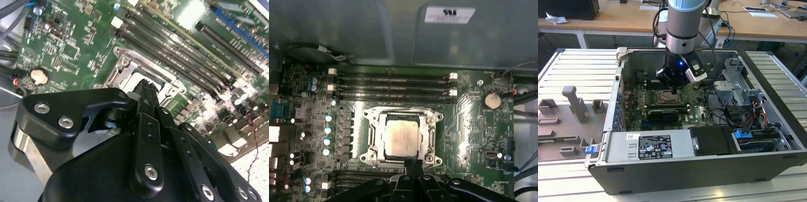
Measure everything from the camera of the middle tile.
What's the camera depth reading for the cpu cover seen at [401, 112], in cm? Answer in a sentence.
Seen from the camera, the cpu cover seen at [401, 112] lies at a depth of 20.9 centimeters.
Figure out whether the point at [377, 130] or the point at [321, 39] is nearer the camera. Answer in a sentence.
Checking the point at [321, 39] against the point at [377, 130], the one with less depth is the point at [321, 39].
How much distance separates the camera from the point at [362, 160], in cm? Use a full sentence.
The camera's distance to the point at [362, 160] comes out to 20.7 centimeters.
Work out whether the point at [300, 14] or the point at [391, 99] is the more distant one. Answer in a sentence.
Between the point at [300, 14] and the point at [391, 99], the object deeper in the scene is the point at [391, 99].
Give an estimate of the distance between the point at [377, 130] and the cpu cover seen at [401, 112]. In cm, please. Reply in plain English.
Straight-line distance, the point at [377, 130] to the cpu cover seen at [401, 112]: 3.6 centimeters.
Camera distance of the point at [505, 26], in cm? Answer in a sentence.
Relative to the camera, the point at [505, 26] sits at a depth of 11.8 centimeters.
